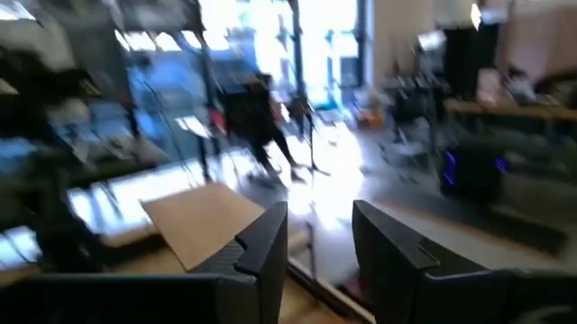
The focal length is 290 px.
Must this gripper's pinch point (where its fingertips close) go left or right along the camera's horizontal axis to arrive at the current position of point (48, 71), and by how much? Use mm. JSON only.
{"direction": "left", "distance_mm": 396}

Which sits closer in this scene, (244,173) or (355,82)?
(244,173)

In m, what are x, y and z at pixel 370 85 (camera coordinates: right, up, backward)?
(1.148, 1.143, -4.324)

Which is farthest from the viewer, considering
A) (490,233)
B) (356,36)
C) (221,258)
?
(356,36)

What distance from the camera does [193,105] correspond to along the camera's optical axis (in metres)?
3.23

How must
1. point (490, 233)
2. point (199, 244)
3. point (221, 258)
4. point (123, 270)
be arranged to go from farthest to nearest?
1. point (490, 233)
2. point (123, 270)
3. point (199, 244)
4. point (221, 258)

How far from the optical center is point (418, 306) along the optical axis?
61 millimetres

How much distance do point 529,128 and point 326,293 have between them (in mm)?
2954

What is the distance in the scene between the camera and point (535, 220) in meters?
2.33

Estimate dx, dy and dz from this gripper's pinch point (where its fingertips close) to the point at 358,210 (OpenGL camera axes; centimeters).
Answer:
(1.1, 0.3, 1.4)

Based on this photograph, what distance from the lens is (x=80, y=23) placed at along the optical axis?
0.94 meters

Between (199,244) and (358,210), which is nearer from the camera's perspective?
(358,210)

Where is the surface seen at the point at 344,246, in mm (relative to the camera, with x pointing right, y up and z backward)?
(372, -602, -2111)

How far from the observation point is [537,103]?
253.6 centimetres

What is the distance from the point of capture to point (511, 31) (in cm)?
248.6

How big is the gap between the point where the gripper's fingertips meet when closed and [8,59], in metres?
0.59

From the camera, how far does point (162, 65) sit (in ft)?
9.89

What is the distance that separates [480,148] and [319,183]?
157.5 centimetres

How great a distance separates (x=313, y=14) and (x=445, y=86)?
1.91 m

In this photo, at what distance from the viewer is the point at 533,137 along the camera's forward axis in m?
2.60

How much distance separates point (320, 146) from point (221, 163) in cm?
149.3

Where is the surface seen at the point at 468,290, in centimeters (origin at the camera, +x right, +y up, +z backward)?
(2.8, -2.1, -4.7)

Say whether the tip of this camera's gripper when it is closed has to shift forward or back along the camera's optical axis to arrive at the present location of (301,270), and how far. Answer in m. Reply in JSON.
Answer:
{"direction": "forward", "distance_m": 0.519}

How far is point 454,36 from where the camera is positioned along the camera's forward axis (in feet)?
8.66

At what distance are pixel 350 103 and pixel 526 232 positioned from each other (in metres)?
2.73

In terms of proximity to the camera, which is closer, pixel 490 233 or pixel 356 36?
pixel 490 233

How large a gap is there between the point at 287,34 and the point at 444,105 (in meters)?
2.02
